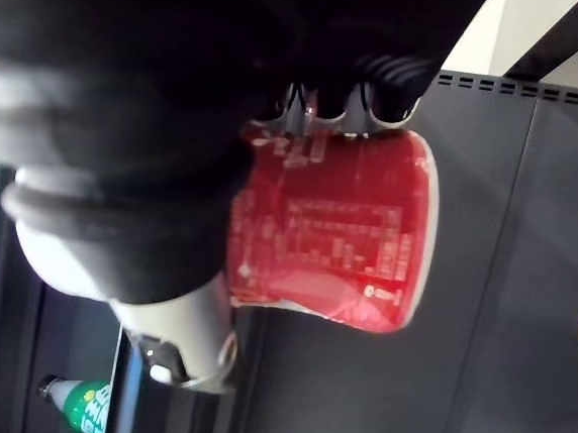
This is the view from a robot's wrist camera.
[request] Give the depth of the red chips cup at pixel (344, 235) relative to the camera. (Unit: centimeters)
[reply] 9 cm
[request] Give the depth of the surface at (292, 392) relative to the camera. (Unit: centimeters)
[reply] 46 cm
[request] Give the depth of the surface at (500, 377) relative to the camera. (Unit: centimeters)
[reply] 40 cm
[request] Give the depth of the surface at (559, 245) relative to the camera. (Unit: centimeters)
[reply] 38 cm
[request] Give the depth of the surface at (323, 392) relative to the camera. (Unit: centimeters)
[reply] 45 cm
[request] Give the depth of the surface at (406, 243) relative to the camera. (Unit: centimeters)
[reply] 9 cm
